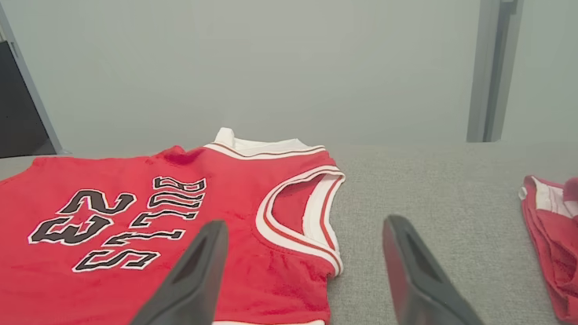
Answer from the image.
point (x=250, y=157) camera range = 18 inches
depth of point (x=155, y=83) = 33 inches
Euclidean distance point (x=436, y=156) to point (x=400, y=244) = 15 inches
